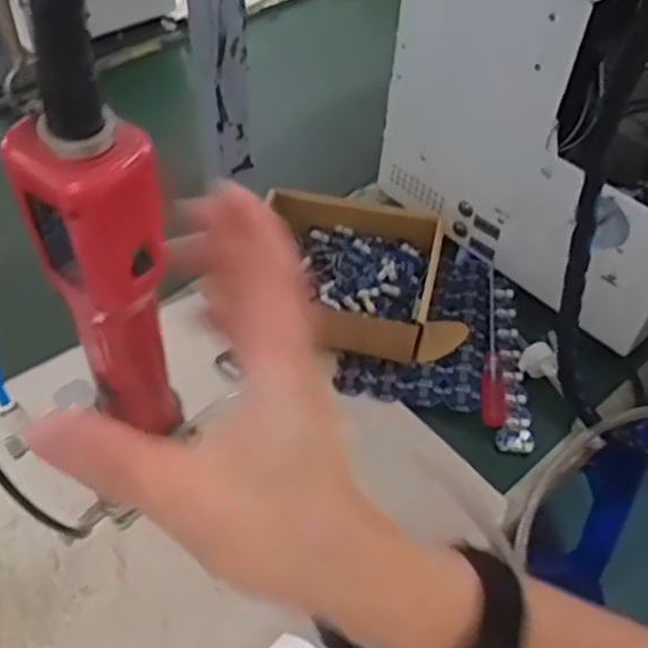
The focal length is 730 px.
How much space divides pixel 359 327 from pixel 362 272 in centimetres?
5.5

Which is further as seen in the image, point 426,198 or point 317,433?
point 426,198

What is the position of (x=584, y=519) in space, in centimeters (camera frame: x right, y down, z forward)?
(43.4, 32.5, 124.1)

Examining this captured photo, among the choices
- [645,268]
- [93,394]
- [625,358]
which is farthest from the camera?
[625,358]

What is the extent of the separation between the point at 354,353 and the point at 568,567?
844mm

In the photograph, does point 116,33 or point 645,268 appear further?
point 116,33

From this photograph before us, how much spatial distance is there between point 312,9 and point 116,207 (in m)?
1.231

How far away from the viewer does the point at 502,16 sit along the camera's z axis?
1.786 ft

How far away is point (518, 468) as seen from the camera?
0.574 metres

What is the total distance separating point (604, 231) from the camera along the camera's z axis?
58.6 cm

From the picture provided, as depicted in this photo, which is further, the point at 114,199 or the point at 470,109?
the point at 470,109

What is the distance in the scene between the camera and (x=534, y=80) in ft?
1.820

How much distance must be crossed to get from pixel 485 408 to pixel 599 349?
0.132 meters

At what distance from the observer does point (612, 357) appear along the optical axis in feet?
2.119

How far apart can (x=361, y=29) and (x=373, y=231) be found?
2.558 ft

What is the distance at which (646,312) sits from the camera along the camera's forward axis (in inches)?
23.78

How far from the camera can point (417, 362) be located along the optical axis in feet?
2.042

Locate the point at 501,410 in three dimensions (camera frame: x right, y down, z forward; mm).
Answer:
(141, 69, 591)

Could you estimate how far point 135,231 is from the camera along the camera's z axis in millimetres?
231

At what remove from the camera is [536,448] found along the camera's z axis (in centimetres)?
58.1

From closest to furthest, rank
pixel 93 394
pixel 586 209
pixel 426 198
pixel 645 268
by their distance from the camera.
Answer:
pixel 93 394
pixel 586 209
pixel 645 268
pixel 426 198

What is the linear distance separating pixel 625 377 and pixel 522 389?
9.8 cm

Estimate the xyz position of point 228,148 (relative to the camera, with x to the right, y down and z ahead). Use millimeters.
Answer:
(-75, -138, 570)
